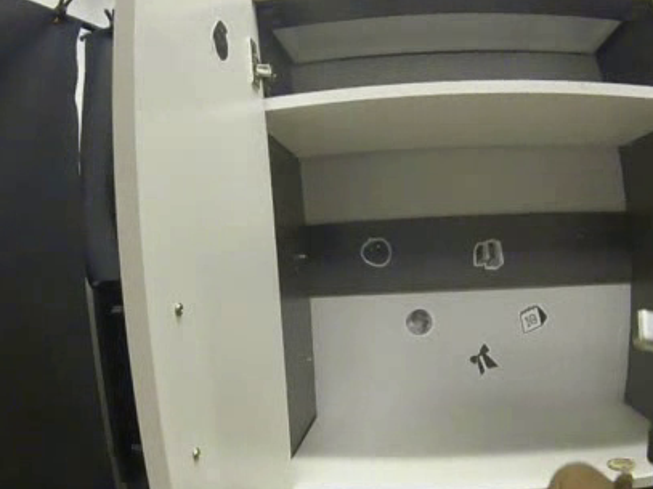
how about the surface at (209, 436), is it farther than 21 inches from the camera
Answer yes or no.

No

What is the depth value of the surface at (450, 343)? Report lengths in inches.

It's 28.1 inches away.

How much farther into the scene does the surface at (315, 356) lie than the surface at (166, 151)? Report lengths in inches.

It's 18.2 inches deeper.

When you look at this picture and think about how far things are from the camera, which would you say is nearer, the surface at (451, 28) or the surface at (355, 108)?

The surface at (355, 108) is nearer the lens.

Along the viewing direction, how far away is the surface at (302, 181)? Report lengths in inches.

It's roughly 29.6 inches from the lens.

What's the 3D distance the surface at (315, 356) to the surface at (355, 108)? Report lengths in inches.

About 16.4 inches.

